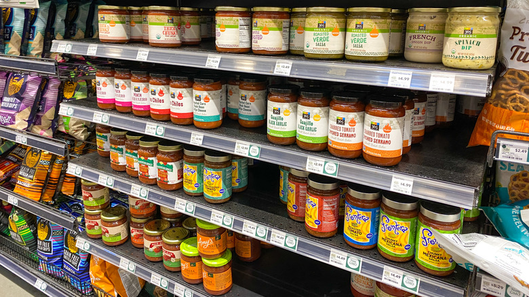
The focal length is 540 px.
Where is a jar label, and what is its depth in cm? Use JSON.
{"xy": [432, 249], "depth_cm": 107.3}
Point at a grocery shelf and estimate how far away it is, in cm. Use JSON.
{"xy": [296, 66], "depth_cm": 110.9}
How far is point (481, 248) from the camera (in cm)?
96.9
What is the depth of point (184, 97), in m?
1.35
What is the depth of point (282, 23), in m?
1.19
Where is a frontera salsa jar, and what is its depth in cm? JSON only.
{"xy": [428, 241], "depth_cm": 107.5}
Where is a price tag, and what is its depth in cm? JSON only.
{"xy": [321, 166], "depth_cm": 113.4}
